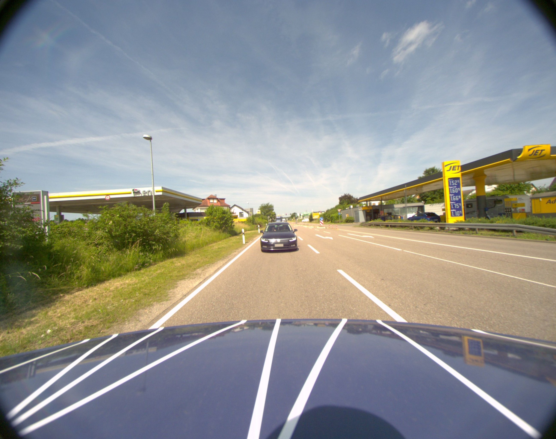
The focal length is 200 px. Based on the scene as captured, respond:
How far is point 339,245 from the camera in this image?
455 inches

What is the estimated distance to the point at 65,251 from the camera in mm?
5869

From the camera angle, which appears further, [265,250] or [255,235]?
[255,235]

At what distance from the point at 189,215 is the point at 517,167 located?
47279 millimetres

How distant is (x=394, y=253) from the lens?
8.57m

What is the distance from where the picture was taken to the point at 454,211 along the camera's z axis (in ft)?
55.7

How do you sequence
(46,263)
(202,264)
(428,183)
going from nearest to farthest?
(46,263)
(202,264)
(428,183)

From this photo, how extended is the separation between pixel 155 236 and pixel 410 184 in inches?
1164

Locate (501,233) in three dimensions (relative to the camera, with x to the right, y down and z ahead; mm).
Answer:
(13658, 698, 11972)

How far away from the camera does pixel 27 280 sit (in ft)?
15.3

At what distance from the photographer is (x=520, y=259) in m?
6.64

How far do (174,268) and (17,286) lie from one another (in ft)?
12.4

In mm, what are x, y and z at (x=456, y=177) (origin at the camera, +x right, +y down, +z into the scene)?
(15377, -3800, 16911)

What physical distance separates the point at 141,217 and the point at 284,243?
6.68 metres

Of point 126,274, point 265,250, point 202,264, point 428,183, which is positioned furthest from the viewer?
point 428,183

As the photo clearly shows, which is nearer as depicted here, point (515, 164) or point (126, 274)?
point (126, 274)

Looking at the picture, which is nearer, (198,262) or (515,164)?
(198,262)

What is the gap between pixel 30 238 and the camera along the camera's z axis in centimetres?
458

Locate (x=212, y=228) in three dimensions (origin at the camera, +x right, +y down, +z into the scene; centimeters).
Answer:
(-649, 66, 1907)

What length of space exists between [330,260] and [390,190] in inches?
1118

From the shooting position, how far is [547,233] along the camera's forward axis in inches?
364

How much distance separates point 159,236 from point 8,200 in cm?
437

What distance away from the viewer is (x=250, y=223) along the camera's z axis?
40662mm
